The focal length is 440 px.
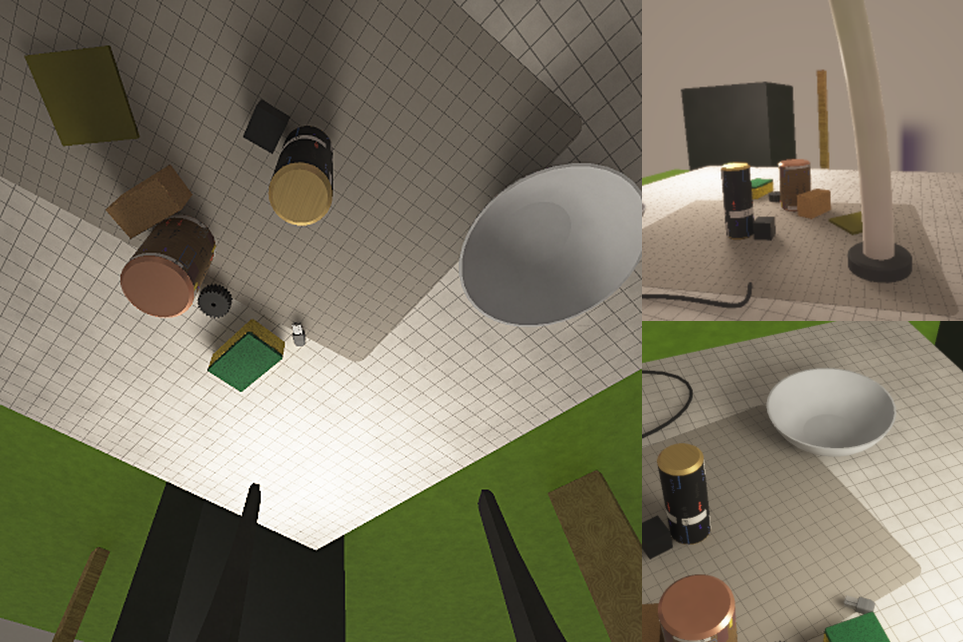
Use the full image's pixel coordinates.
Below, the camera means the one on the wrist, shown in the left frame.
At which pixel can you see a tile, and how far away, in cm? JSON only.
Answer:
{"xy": [83, 96], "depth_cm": 43.9}

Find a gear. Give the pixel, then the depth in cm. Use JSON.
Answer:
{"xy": [214, 302], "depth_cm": 56.5}

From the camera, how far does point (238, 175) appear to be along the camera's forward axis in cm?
48.8

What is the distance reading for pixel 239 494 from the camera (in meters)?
0.85

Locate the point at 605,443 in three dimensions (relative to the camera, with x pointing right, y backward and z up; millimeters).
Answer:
(1344, -2080, -577)

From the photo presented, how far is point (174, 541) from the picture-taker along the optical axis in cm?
131.2

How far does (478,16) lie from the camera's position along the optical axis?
39.8 cm

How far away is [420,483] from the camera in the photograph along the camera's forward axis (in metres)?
0.81

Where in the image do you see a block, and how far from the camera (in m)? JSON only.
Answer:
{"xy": [266, 125], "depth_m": 0.426}

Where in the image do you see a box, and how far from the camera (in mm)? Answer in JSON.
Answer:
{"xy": [150, 203], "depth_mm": 460}

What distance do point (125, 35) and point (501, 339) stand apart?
1.830ft

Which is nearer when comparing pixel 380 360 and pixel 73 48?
pixel 73 48

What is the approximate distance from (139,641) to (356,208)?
4.048 feet

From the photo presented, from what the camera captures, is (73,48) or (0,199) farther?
(0,199)

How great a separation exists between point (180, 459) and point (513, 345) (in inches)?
23.14

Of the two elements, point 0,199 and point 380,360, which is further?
point 380,360

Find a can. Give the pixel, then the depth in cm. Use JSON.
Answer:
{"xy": [303, 177], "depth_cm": 35.2}

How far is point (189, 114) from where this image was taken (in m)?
0.45

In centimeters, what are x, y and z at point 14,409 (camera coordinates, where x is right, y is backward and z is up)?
(-49.7, -72.1, -14.2)

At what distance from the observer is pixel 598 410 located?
1.95m

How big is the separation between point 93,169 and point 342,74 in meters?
0.28

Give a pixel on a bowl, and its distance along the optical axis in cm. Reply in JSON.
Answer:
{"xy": [553, 245], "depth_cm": 52.2}

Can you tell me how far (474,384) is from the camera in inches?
26.12
